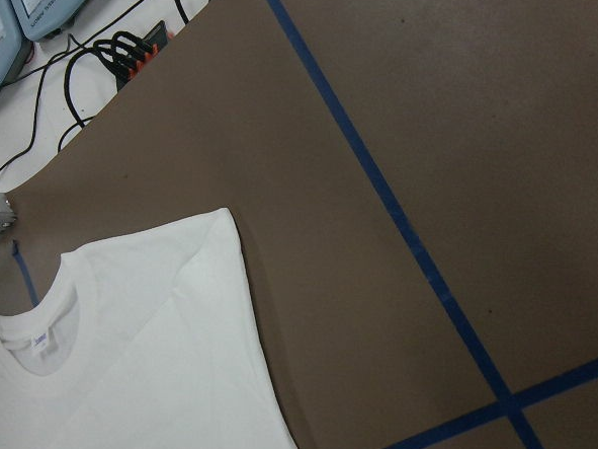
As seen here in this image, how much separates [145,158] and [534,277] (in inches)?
13.90

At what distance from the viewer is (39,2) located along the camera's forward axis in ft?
2.154

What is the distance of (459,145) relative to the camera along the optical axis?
12.68 inches

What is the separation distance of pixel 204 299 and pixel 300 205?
0.404 ft

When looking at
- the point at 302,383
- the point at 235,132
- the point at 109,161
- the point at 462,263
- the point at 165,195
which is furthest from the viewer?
the point at 109,161

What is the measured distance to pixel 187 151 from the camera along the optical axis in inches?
17.02

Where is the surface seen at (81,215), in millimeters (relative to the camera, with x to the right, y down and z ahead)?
(-228, -10, 494)

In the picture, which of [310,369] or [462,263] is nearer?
[462,263]

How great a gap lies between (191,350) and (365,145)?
236 millimetres

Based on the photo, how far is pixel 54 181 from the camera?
515 mm

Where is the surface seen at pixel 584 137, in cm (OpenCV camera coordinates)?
(17.8, -5.4, 28.8)

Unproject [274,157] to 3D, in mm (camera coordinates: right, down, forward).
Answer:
(-20, -56, 390)

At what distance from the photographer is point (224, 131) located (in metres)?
0.414

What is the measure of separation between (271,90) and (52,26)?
1.428 feet

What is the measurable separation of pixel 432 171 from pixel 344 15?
5.64 inches

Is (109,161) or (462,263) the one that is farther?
(109,161)

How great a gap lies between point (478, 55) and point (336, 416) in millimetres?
282

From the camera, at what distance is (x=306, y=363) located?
1.219ft

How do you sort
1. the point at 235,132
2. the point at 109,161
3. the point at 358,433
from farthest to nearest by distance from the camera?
the point at 109,161 → the point at 235,132 → the point at 358,433

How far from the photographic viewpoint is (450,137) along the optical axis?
0.325 m

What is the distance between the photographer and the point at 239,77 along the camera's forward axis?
40.8 cm

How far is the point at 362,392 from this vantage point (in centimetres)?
35.0
